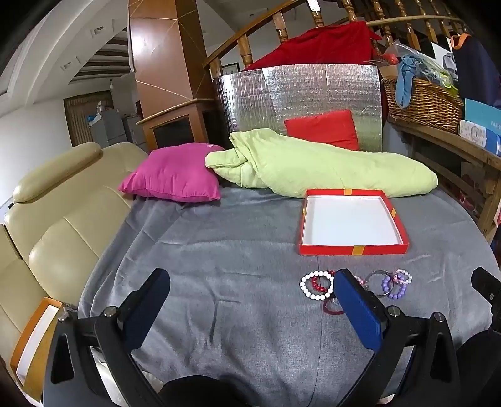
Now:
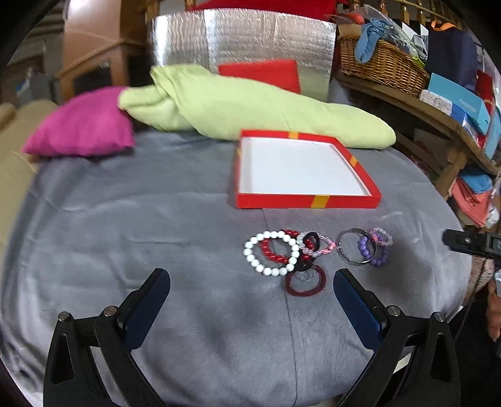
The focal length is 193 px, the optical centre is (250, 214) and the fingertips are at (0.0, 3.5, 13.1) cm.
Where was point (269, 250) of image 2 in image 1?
[316, 283]
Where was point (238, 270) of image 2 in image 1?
[294, 295]
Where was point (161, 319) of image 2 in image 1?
[239, 320]
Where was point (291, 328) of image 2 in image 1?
[321, 334]
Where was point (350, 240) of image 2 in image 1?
[376, 279]
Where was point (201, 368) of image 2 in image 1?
[258, 352]
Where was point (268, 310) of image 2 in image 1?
[309, 321]
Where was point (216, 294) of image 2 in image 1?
[278, 308]
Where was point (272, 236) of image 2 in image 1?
[320, 274]
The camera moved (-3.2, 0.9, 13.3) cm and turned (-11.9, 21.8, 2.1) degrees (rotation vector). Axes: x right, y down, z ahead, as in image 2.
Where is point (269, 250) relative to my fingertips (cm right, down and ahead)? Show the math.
Same point in image 1: (316, 283)
Lens distortion: too large to triangulate
Depth ~ 24.2 cm
Right of the camera = (x - centre x) * depth / focal length = (269 - 250) * 24.2 / 193 = 2.4 cm
Down from the camera = (y - centre y) * depth / focal length = (250 - 214) * 24.2 / 193 = 4.5 cm
From the fingertips = (right, down, depth) - fingertips = (2.4, 4.5, 24.2) - (0.0, 3.5, 13.1) = (2.4, 1.0, 11.1) cm
Between the fingers? no
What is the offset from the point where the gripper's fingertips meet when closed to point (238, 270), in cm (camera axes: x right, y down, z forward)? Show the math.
Same point in image 1: (294, 295)
Lens distortion: too large to triangulate
Depth ~ 22.5 cm
Right of the camera ~ -1.4 cm
Down from the camera ~ 6.7 cm
From the fingertips = (right, down, depth) - fingertips = (-1.4, 6.7, 22.5) - (0.0, 3.5, 13.1) = (-1.4, 3.2, 9.4) cm
Between the fingers? no
